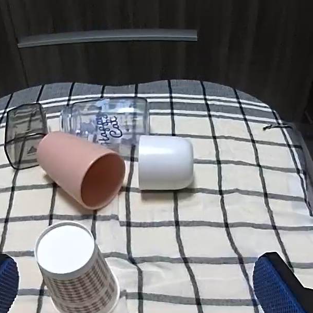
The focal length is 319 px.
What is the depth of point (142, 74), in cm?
104.1
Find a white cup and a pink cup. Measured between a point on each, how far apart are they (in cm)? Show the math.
White cup: at (164, 163), depth: about 37.0 cm
Pink cup: at (82, 169), depth: about 35.0 cm
Gap in the image plane: about 9.4 cm
Depth gap = 37.0 - 35.0 = 2.0 cm
Straight-line distance = sqrt(gap in the image plane^2 + depth gap^2) = sqrt(9.4^2 + 2.0^2) = 9.6 cm
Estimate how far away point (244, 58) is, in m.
0.96
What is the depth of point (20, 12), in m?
0.89
